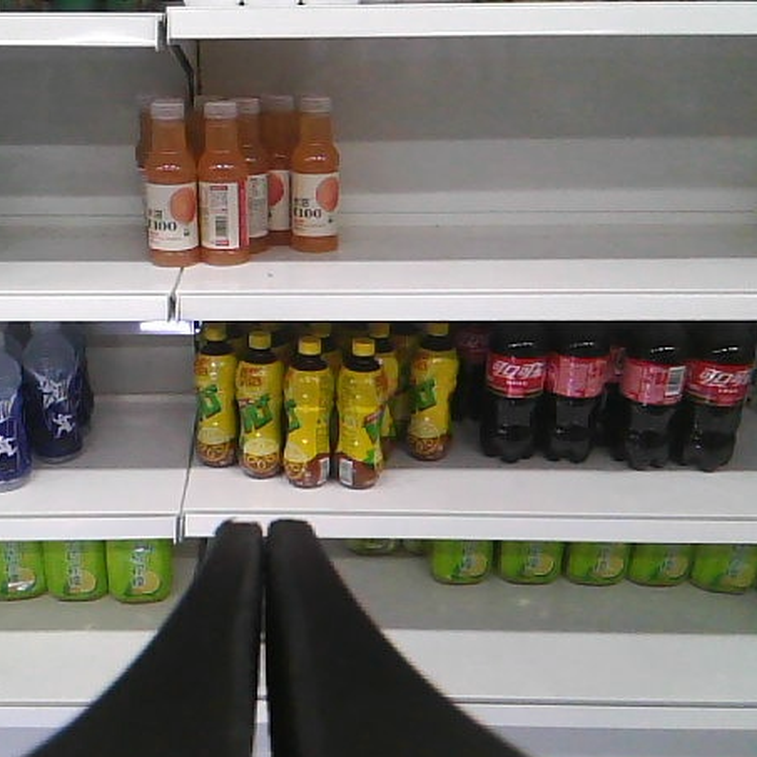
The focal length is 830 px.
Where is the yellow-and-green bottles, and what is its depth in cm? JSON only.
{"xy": [311, 411], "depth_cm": 107.0}
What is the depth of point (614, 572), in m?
1.30
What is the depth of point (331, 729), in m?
0.07
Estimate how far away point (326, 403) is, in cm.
107.3
